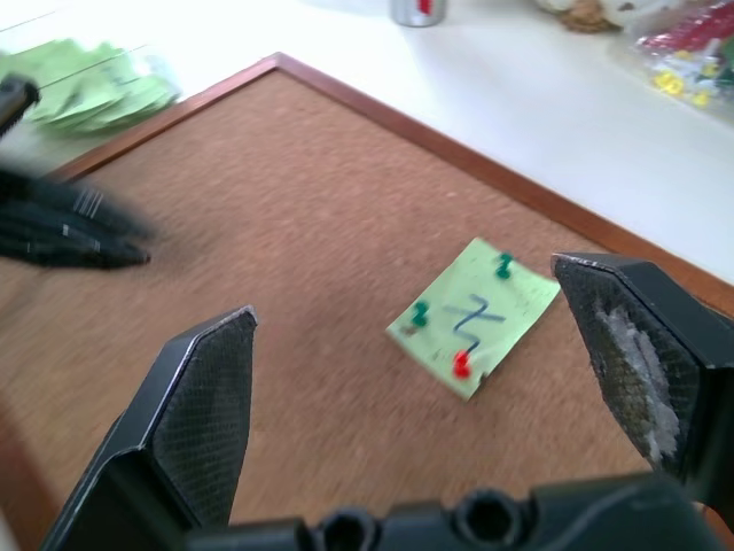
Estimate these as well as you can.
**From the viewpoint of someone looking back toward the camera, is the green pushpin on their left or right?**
left

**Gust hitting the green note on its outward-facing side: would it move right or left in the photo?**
left

